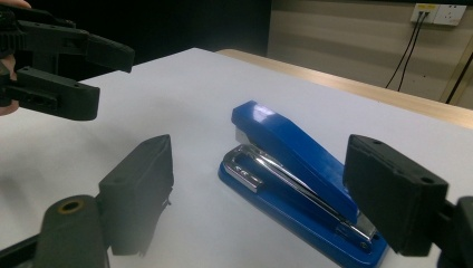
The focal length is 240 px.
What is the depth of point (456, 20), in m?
0.998
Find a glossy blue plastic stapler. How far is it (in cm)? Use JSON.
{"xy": [280, 170], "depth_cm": 18.0}
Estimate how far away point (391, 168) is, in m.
0.069
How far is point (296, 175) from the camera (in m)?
0.163
